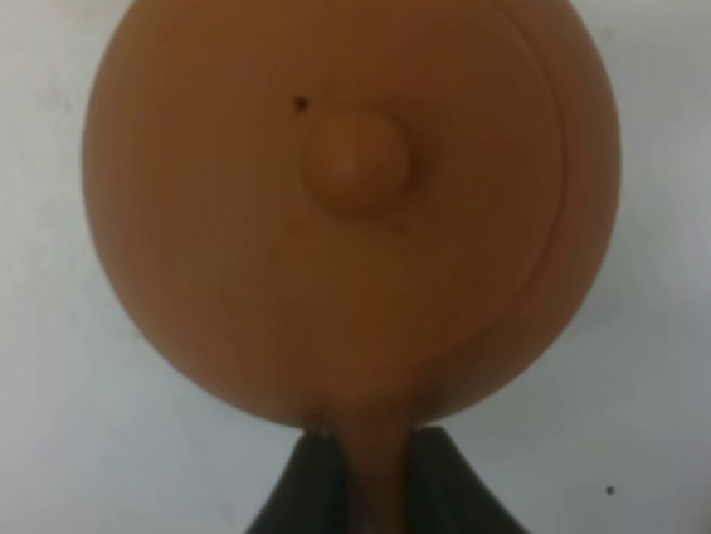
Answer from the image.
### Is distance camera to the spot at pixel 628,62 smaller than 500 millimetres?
Yes.

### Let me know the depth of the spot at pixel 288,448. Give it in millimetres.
Roughly 222 millimetres from the viewpoint.

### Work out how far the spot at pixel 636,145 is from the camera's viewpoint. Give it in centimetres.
Maybe 22.2 centimetres.

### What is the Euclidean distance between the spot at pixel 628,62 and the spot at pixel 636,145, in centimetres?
That's roughly 2.3 centimetres.

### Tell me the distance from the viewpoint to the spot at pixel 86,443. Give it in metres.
It's about 0.213 metres away.

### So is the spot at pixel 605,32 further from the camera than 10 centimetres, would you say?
Yes.

